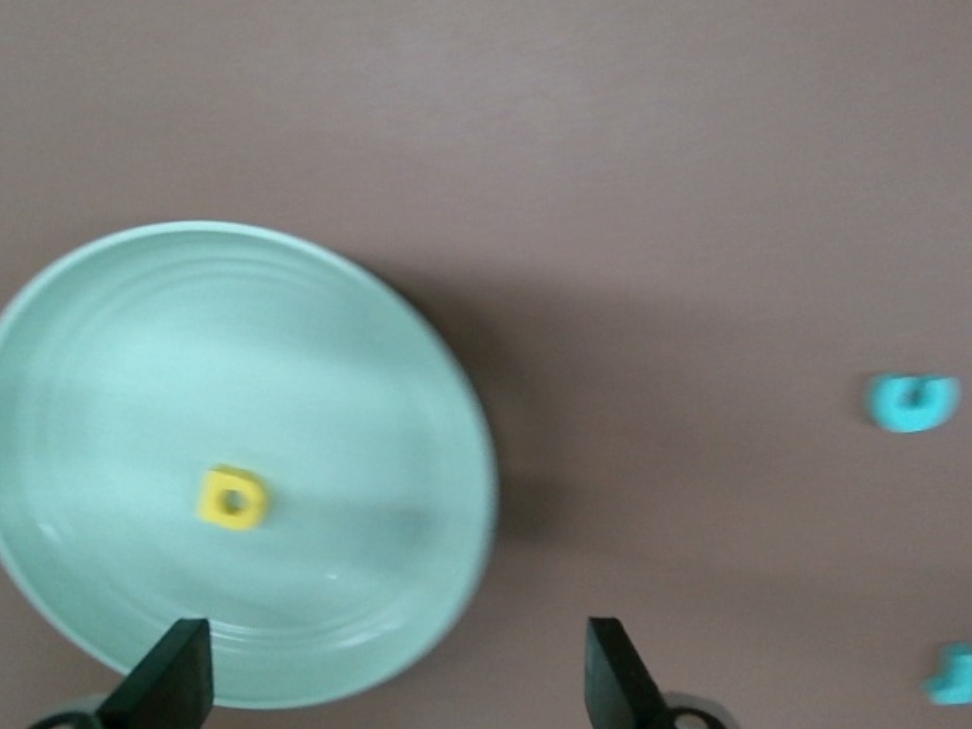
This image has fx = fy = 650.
Query: lateral/vertical alignment correction for the green plate at (101, 398)
Answer in a sentence.
Result: Aligning the claw with the green plate at (101, 398) in the end effector's frame takes 12.4 cm left and 5.0 cm up.
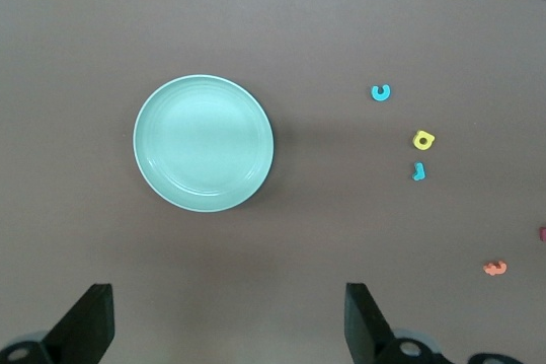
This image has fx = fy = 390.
Query: lateral/vertical alignment correction for the green plate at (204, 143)
Answer in a sentence.
Result: Aligning the claw with the green plate in the end effector's frame takes 6.5 cm left and 2.6 cm up.
